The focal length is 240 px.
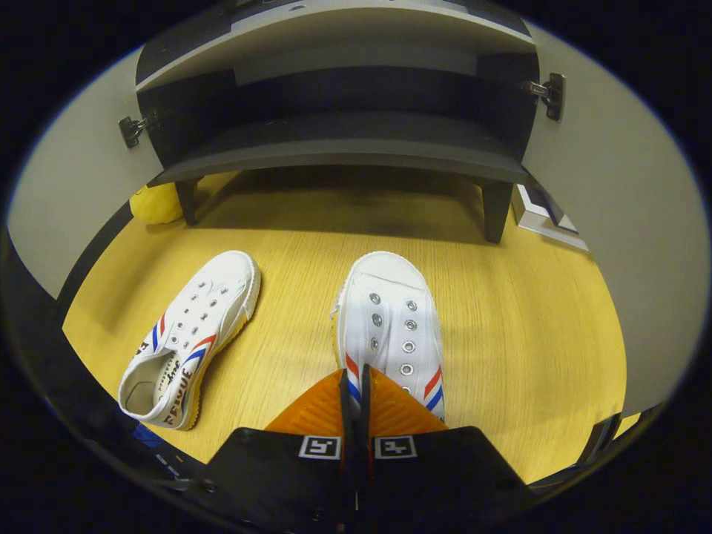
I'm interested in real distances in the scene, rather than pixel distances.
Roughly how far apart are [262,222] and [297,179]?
0.14 metres

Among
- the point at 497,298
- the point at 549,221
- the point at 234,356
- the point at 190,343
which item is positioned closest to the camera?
the point at 190,343

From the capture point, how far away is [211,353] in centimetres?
15.7

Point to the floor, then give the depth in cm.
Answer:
(532, 325), 19.1 cm

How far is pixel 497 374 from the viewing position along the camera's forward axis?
0.16 metres

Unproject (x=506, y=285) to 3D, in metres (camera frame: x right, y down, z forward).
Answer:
(0.169, 0.022, 0.228)

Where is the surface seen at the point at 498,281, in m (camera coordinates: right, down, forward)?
(0.161, 0.018, 0.232)

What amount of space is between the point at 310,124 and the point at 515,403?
44.5 cm

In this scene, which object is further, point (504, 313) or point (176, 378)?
point (504, 313)

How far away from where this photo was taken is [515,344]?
18.0cm

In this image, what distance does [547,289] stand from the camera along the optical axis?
22.0 cm

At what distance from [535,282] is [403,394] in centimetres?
23.7

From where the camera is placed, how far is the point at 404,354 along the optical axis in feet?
0.48

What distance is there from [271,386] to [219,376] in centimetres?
5.3

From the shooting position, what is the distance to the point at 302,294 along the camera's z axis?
0.753ft

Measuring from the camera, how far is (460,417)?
142 millimetres

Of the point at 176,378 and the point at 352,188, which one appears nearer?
the point at 176,378

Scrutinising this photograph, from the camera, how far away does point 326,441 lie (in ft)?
0.20
